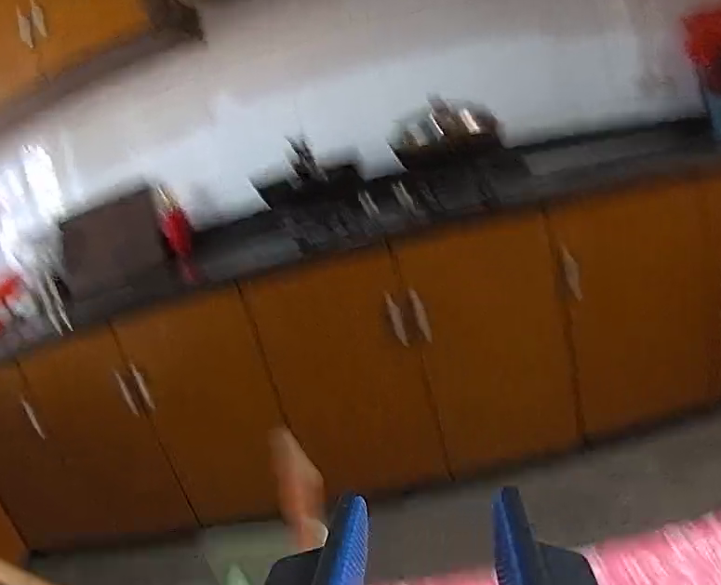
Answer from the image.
Input: What's the depth to the surface at (233, 297)?
Output: I'd estimate 144 centimetres.
Input: At what distance from the camera does the surface at (79, 349) appear?
Output: Its depth is about 150 centimetres.
Input: Say the depth of the surface at (418, 436).
Output: It's 152 centimetres away.
